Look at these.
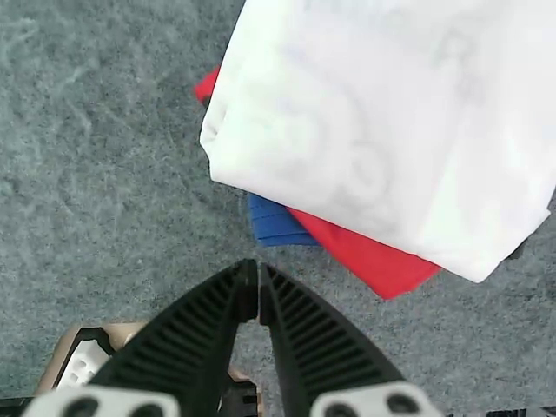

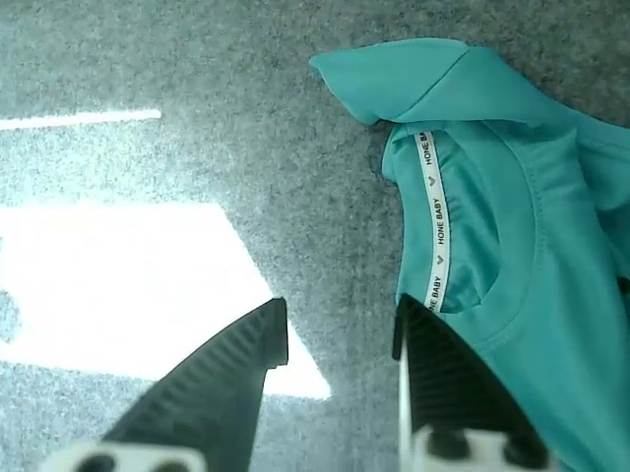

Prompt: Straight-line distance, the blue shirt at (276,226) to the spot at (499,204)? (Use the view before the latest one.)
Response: About 10.1 centimeters apart.

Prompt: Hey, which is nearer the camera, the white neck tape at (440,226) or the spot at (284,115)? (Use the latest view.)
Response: The white neck tape at (440,226), by the look of it.

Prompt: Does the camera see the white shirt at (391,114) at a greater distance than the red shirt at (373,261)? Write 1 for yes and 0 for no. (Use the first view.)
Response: 0

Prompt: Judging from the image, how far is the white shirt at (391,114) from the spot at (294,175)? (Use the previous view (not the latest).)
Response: Straight line: 4.8 centimeters.

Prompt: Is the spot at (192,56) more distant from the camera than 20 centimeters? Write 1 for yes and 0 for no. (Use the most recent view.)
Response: 1

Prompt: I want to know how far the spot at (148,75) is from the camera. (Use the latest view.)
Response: 34.3 centimeters.

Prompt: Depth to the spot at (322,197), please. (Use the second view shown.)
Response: Roughly 29.5 centimeters from the viewpoint.

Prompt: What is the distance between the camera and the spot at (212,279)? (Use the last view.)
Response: Maybe 30.8 centimeters.

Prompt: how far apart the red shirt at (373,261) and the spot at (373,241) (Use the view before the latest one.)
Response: I get 1.2 centimeters.

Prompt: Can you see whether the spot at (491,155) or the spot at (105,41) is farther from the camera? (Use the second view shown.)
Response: The spot at (105,41) is the farther one.

